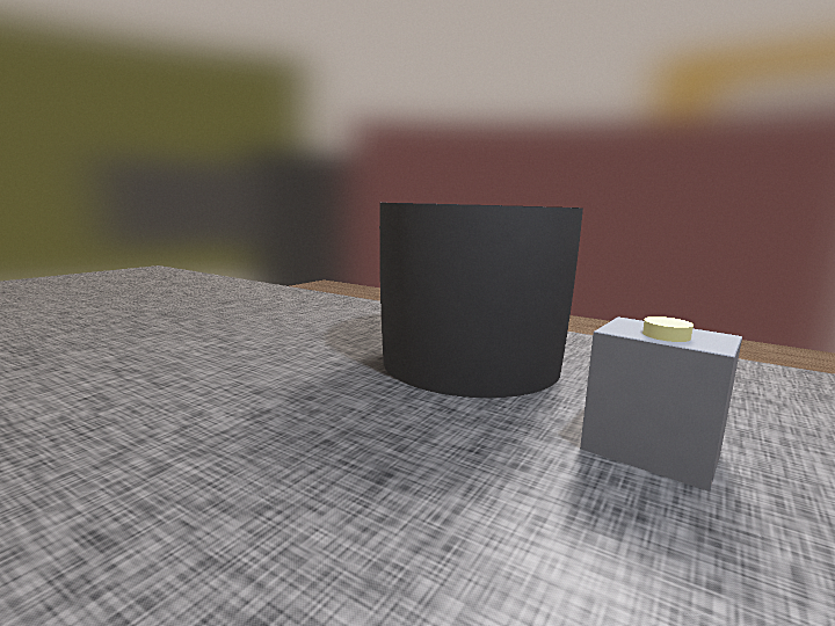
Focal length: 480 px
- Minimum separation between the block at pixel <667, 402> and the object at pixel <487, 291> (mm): 59 millimetres
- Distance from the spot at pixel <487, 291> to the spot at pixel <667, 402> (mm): 139 millimetres
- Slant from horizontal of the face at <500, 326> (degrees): 88°
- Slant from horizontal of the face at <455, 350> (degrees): 87°
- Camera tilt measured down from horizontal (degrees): 13°
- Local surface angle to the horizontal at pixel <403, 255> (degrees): 89°
